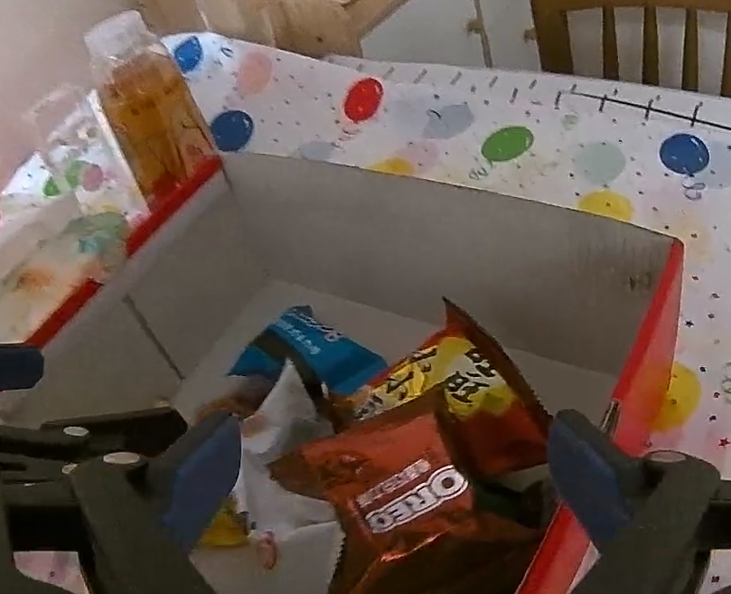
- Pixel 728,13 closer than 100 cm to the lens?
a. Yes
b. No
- a
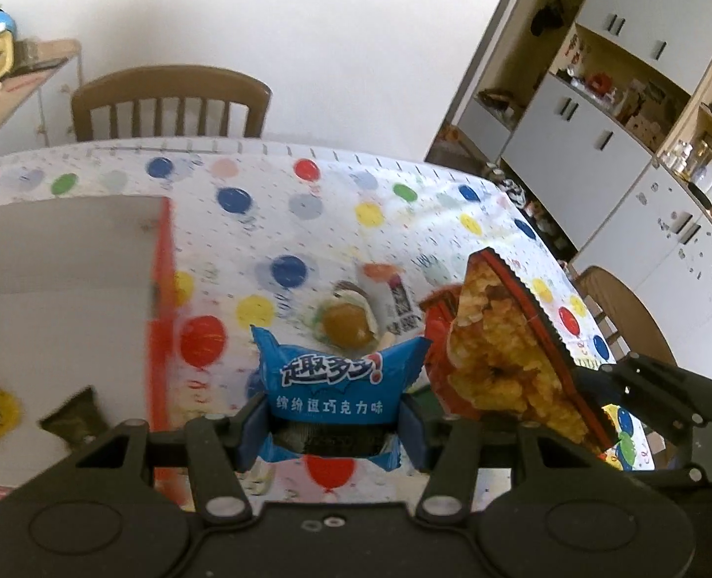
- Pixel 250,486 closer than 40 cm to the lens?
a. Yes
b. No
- a
